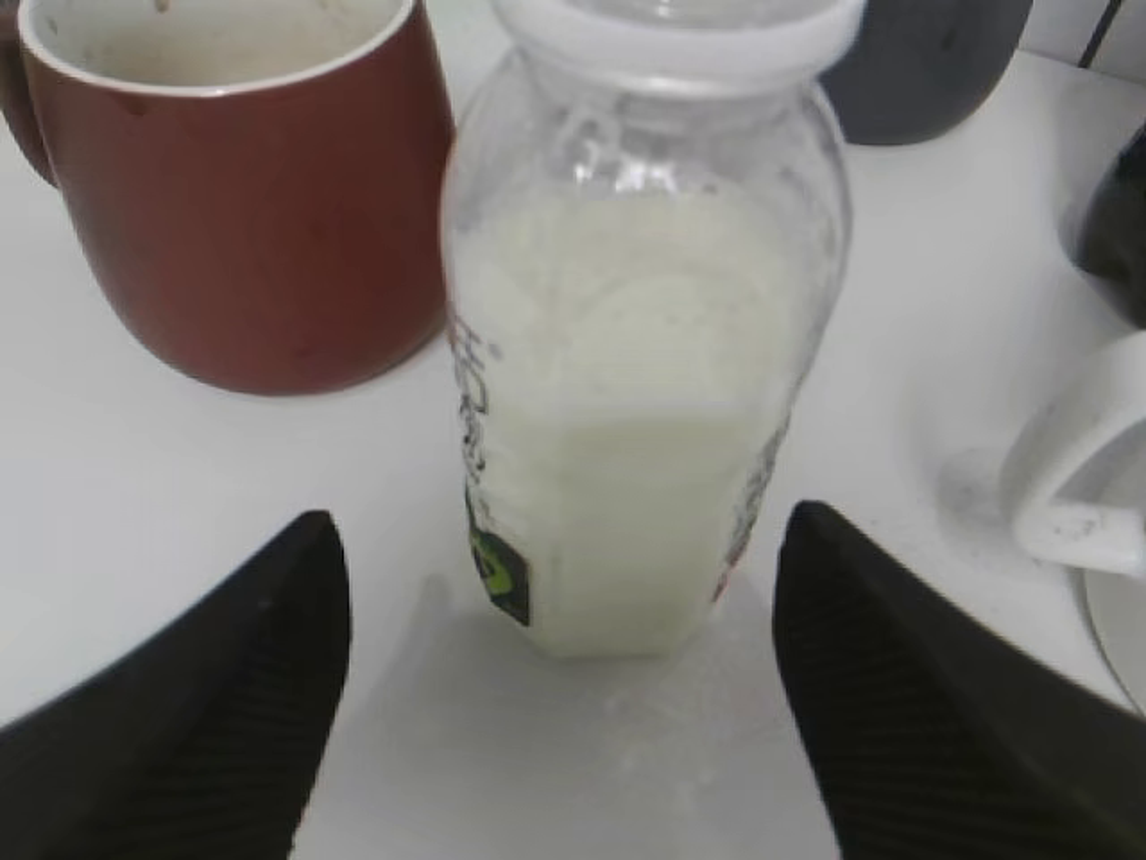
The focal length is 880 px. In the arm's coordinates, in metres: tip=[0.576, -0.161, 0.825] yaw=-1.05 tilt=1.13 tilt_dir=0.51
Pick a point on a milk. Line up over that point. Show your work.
Milk: at (638, 386)
Where the gripper would land: (557, 731)
Gap right in the image ≈ 0.008 m
Gap up in the image ≈ 0.012 m
Image right, in the arm's axes = (cos(yaw), sin(yaw)) = (cos(-1.05), sin(-1.05)) = (0.498, -0.867)
Image up, in the arm's axes = (-sin(yaw), cos(yaw)) = (0.867, 0.498)
Move = gap right · image right + gap up · image up = 0.008 · (0.498, -0.867) + 0.012 · (0.867, 0.498) = (0.014, -0.001) m
New position = tip + move = (0.576, -0.161) + (0.014, -0.001) = (0.590, -0.162) m
Distance to move = √(0.014² + (-0.001)²) = 0.014 m
Lined up to begin with (within 0.02 m)? 0.014 < 0.02, so yes
